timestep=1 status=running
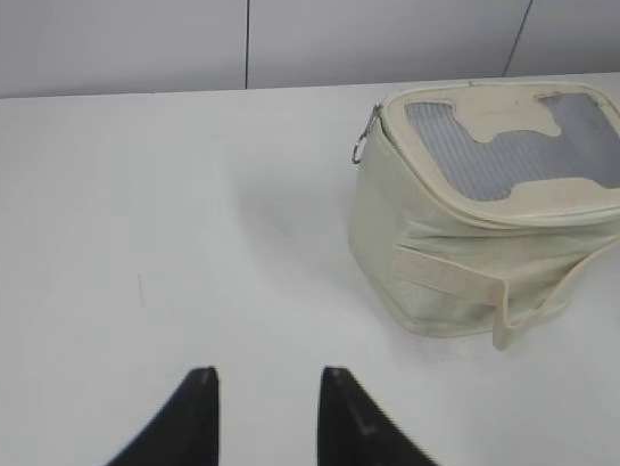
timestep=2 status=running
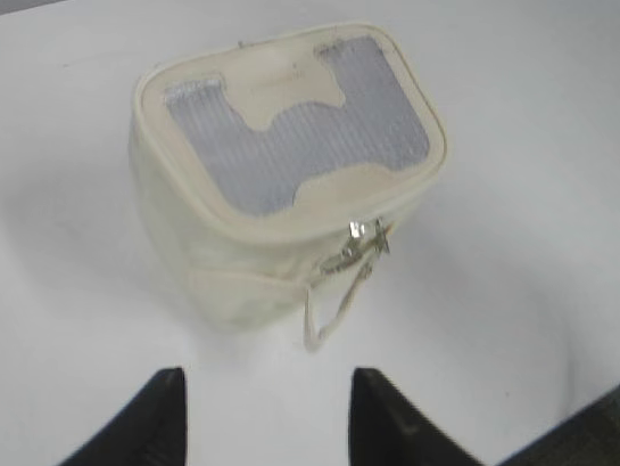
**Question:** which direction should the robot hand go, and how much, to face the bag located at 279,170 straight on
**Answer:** Right: 1.0 centimetres and up: 0.2 centimetres.

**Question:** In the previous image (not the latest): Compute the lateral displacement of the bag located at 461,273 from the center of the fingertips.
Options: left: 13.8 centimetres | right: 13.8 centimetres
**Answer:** right: 13.8 centimetres

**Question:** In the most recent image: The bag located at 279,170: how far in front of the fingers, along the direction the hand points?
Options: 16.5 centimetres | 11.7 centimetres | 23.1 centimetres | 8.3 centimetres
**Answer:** 23.1 centimetres

